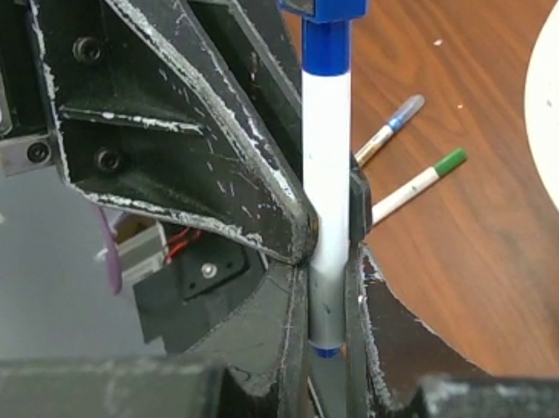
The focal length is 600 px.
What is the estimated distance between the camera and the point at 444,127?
1.781 feet

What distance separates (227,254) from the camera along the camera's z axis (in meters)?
0.564

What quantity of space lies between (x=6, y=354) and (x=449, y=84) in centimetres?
51.0

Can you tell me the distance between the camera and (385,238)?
51.7cm

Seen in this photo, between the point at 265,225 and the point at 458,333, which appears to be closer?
the point at 265,225

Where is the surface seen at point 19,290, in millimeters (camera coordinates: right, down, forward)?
(-273, 85, 663)

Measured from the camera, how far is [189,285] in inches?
22.36

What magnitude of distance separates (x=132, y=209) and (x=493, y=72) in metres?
0.476

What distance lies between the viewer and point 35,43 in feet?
0.518

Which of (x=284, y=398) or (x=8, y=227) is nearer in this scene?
(x=284, y=398)

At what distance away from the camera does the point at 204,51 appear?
5.17 inches

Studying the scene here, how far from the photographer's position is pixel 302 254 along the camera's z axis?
0.407ft

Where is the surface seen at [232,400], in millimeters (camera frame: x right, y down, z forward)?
(-3, 13, 41)

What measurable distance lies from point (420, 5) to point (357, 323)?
60.0cm

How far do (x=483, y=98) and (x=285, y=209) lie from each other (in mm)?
470

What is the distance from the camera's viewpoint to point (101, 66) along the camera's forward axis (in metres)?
0.159

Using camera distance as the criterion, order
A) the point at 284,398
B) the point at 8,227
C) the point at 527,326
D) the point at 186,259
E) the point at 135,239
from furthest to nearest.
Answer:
the point at 8,227 → the point at 135,239 → the point at 186,259 → the point at 527,326 → the point at 284,398

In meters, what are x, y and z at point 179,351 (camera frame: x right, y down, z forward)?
(-0.086, 0.125, 0.543)

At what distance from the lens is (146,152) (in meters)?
0.159

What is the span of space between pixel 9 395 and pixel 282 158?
0.312 feet

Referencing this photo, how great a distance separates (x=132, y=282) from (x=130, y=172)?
456 millimetres

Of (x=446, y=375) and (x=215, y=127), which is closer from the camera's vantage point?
(x=446, y=375)

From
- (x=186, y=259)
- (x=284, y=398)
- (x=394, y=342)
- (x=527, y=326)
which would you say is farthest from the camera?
(x=186, y=259)
